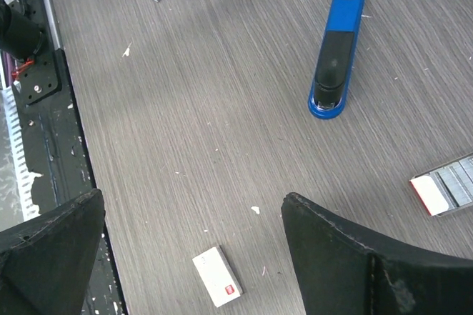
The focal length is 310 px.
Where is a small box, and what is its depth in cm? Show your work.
Location: (217, 276)
Endpoints: (205, 251), (230, 301)
Size in the image = √((230 - 205)² + (301 - 251)²) = 56 px
Real size ≈ 5.6 cm
Depth = focal length · real size / size in the image = 310 · 5.6 / 56 = 31.0 cm
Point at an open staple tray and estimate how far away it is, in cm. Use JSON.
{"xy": [464, 181], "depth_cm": 27.1}
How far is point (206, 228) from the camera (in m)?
0.357
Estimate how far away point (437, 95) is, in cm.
29.7
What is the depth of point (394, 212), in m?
0.295
